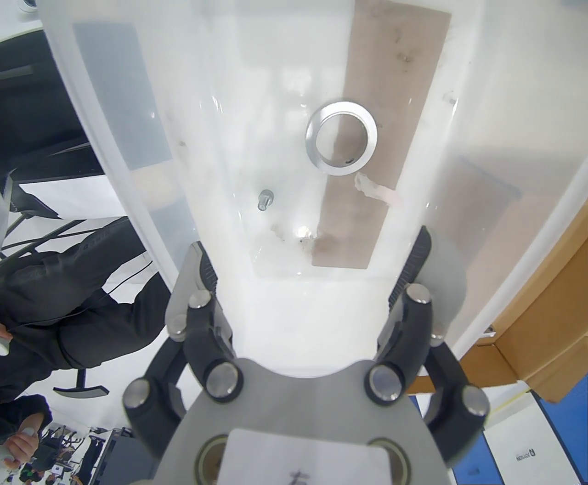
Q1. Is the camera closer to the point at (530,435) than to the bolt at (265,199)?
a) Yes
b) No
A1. b

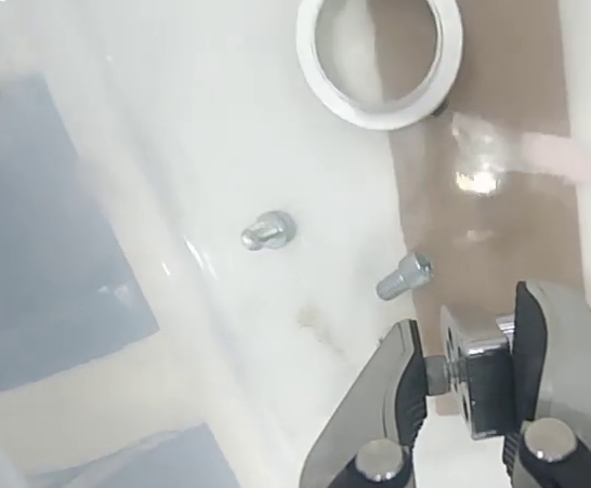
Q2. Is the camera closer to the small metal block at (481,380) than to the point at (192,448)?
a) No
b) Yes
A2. b

